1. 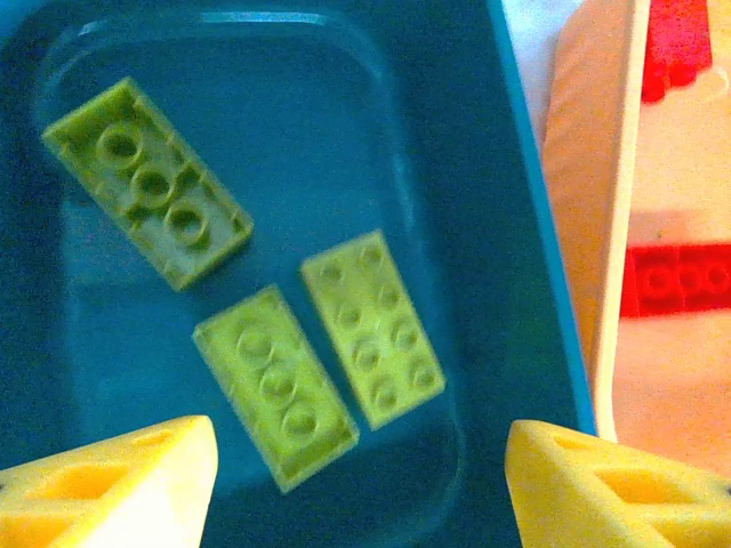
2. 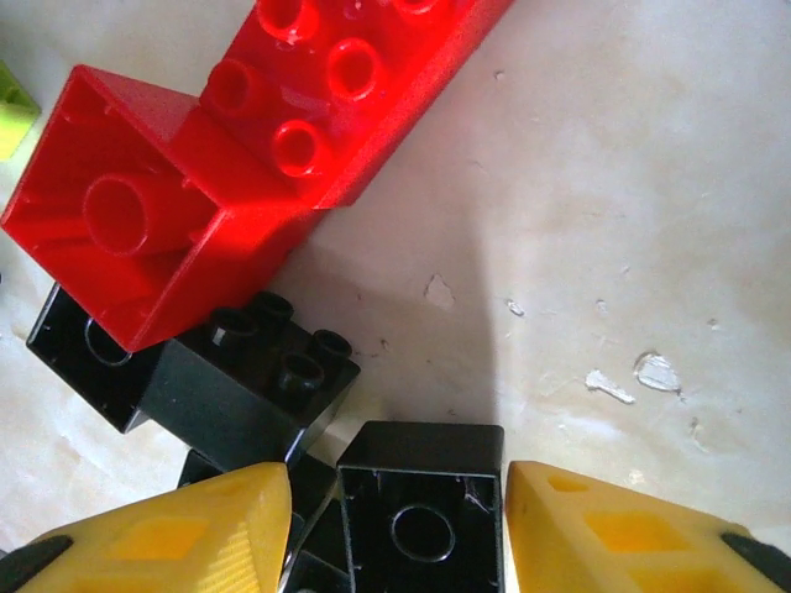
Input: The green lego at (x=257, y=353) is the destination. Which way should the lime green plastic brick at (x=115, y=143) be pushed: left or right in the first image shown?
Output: right
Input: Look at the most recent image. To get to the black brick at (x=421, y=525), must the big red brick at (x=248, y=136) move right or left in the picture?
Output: right
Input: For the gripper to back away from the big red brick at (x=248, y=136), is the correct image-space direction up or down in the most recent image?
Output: down
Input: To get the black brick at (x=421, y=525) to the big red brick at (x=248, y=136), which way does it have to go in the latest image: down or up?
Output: up
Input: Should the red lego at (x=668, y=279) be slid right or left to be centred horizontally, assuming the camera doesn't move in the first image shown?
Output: left
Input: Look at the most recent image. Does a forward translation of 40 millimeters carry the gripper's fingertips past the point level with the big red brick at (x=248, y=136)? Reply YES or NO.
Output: YES
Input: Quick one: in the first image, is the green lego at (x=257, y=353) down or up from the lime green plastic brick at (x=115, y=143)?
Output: down
